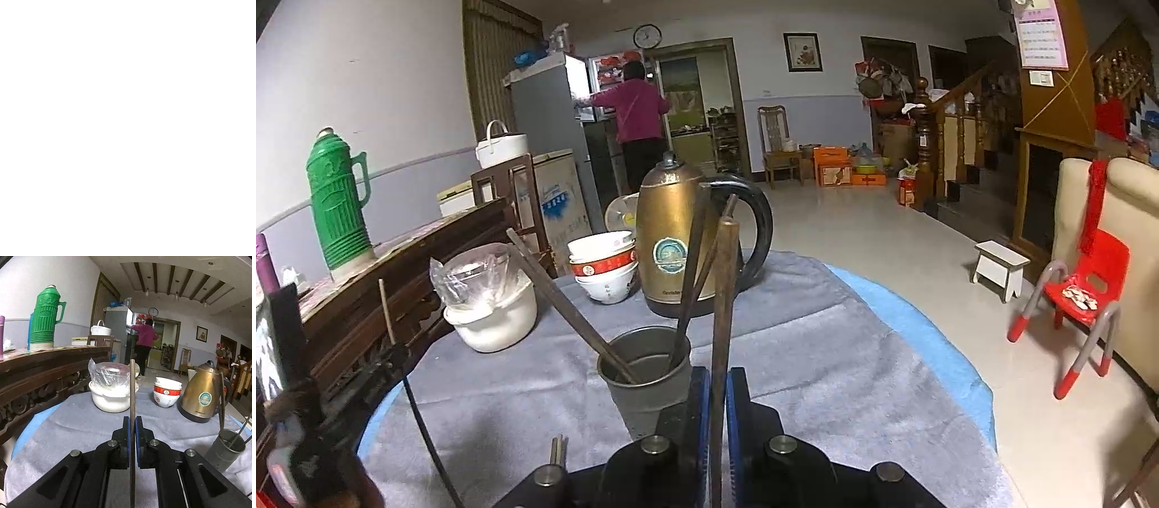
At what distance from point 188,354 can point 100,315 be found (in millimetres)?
3299

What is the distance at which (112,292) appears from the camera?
8.675ft

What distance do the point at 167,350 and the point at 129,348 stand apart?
7.309 ft

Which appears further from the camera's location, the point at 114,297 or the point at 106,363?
the point at 114,297

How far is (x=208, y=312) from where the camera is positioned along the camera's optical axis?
3.22m

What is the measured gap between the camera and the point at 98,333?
164.8cm

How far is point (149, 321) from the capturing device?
8.803 feet

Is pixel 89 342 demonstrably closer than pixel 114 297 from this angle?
Yes

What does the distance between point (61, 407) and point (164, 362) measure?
4.77 metres

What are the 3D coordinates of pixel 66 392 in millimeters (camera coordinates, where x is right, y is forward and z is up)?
(-262, 475, -45)

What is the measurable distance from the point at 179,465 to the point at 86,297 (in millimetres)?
2489

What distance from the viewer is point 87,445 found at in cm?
24.6

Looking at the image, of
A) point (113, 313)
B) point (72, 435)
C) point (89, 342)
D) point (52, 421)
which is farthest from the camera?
point (113, 313)

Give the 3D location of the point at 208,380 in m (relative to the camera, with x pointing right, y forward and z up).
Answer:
(0.288, 0.346, 0.011)

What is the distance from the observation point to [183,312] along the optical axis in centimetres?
356.4

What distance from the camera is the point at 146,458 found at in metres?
0.07

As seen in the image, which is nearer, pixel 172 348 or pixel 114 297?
pixel 114 297

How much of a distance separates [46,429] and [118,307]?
2931 millimetres

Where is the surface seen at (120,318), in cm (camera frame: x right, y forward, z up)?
(-13.5, 253.6, 149.3)

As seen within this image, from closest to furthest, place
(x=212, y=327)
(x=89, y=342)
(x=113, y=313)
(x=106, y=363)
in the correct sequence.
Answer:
(x=106, y=363)
(x=89, y=342)
(x=113, y=313)
(x=212, y=327)

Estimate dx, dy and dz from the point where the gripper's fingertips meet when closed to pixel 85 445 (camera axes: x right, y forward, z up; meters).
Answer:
(-0.103, 0.119, -0.108)

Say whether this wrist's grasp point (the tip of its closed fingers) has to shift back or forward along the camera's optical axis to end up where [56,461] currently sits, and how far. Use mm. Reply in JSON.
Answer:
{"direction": "forward", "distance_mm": 51}

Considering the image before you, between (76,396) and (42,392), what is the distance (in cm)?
15.8

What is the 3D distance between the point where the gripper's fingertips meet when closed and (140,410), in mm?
319

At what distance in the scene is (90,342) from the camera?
4.947 feet

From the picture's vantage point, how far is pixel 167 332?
4246 mm

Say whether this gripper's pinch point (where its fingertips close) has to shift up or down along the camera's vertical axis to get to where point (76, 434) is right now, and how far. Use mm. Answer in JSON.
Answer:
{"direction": "down", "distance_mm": 95}
